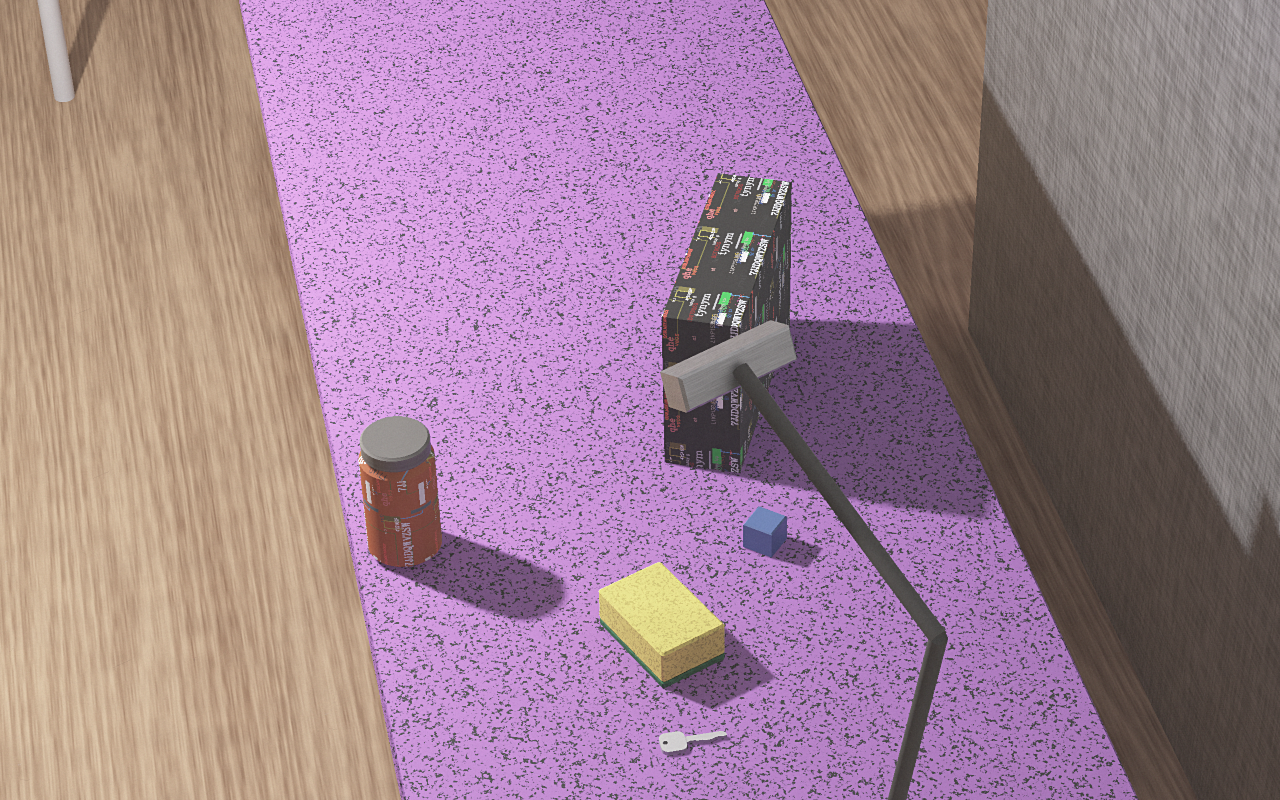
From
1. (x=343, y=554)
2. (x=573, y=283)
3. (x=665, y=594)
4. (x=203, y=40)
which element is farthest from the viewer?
(x=203, y=40)

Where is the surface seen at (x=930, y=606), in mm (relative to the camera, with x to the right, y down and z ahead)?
(230, 164, 2340)

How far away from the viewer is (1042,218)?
127.75 inches

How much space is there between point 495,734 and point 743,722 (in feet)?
0.618

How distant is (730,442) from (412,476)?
284mm

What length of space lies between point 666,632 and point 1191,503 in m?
0.816

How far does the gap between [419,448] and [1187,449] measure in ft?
2.959

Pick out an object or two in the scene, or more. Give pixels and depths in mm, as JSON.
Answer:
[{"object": "box", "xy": [724, 305], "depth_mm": 2393}, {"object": "key", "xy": [681, 741], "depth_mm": 2225}]

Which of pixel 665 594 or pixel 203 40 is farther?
pixel 203 40

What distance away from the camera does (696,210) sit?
2764mm

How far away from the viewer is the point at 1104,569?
10.536ft

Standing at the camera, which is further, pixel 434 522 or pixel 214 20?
pixel 214 20

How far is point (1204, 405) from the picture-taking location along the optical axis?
2.814 metres

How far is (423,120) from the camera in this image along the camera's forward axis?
2891 millimetres

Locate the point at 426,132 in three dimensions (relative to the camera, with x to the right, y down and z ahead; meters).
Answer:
(-0.208, -0.260, 2.875)

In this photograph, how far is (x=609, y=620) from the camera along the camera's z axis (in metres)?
2.312

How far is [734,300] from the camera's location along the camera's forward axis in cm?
239.8

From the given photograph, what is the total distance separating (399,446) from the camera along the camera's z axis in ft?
7.626
